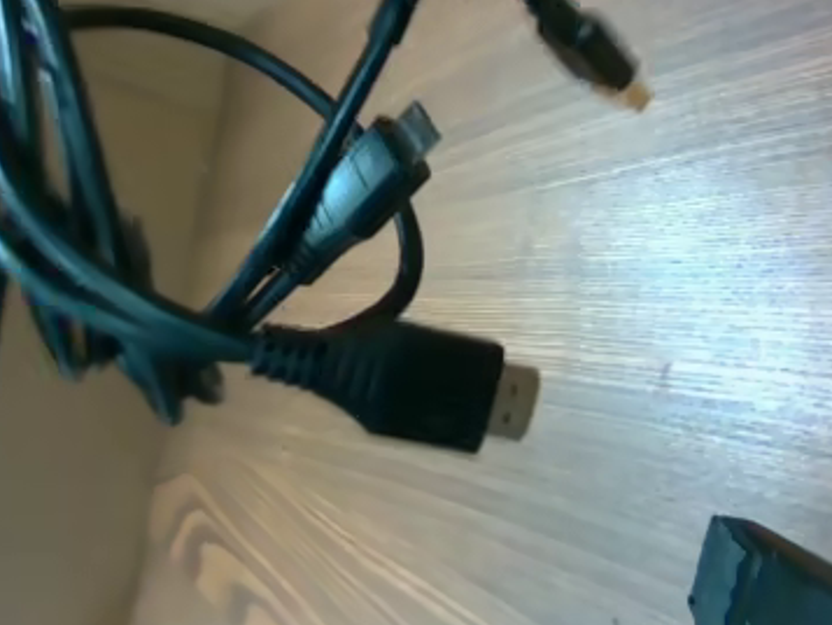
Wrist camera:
* **the plug located at (427, 383) depth estimate (cm):** 14
* **the plug located at (427, 383) left-right relation to gripper:** right
